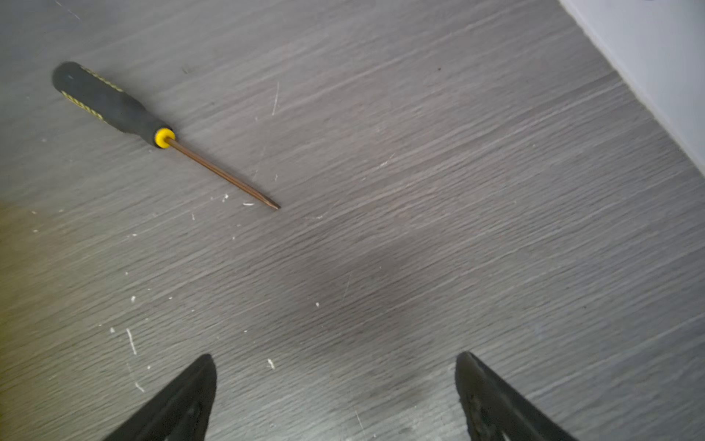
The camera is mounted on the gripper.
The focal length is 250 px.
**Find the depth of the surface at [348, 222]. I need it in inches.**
That's 6.5 in.

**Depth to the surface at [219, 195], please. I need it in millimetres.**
Maybe 177 mm.

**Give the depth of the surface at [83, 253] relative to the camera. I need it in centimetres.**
Estimated at 17.6 cm.

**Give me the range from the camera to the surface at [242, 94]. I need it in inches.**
Roughly 7.7 in from the viewpoint.

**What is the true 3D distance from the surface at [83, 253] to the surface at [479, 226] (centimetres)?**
approx 27.4 cm

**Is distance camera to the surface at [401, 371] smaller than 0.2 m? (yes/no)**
Yes

